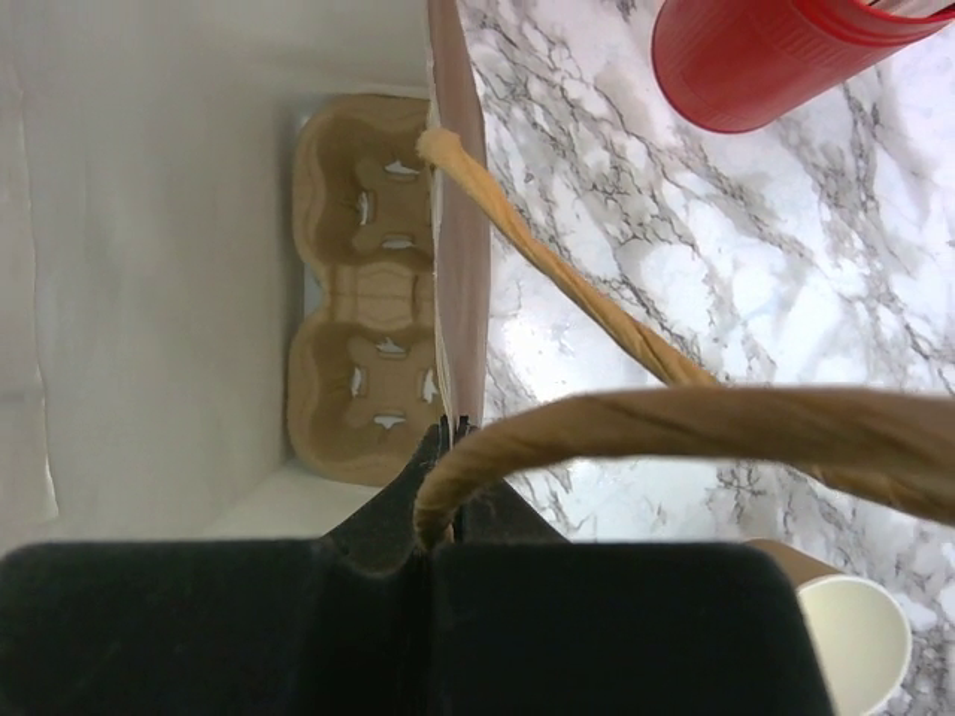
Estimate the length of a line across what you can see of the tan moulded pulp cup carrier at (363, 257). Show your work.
Actual size ≈ 20.1 cm
Endpoints: (363, 94), (363, 484)
Apparent size = 484 - 94 = 390 px
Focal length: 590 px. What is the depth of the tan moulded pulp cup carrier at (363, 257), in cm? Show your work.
Depth = focal length · actual size / apparent size = 590 · 20.1 / 390 = 30.4 cm
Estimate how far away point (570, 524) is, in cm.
39.9
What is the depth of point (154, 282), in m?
0.220
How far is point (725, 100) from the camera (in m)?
0.341
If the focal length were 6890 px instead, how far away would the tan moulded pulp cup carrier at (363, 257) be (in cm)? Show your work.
Depth = focal length · actual size / apparent size = 6890 · 20.1 / 390 = 355.1 cm
